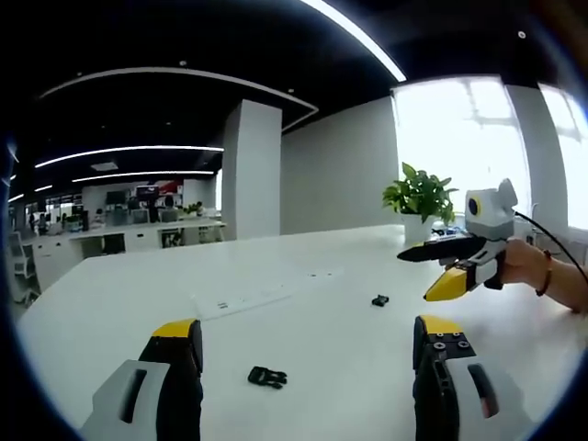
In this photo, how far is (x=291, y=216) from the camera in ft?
12.12

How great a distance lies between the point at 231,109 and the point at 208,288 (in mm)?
3157

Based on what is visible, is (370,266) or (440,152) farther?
(440,152)

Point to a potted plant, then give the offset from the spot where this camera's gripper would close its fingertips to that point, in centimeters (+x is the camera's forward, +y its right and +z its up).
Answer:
[419, 197], offset (58.7, 49.8, 19.4)

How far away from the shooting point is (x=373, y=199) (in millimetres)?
2442

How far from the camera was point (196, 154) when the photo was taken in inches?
175.78

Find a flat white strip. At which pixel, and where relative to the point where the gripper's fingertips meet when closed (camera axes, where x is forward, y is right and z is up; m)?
(266, 292), offset (0.194, -0.059, -0.056)

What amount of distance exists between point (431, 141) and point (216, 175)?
5.03 metres

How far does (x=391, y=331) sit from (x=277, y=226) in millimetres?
2632

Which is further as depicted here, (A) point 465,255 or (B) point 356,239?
(B) point 356,239

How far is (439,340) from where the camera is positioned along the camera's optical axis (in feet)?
0.21

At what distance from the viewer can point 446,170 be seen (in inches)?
68.17

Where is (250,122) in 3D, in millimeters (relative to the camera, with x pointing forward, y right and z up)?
(2394, -748, 1541)

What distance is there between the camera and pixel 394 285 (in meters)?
0.33

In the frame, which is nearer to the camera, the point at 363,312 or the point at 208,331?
the point at 208,331

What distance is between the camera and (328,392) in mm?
116

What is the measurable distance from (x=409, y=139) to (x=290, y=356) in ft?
8.74

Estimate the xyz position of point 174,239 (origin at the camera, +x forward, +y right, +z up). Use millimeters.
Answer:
(2985, -2346, -156)

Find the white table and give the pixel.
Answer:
[110,294]

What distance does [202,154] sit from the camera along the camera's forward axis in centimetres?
453.7
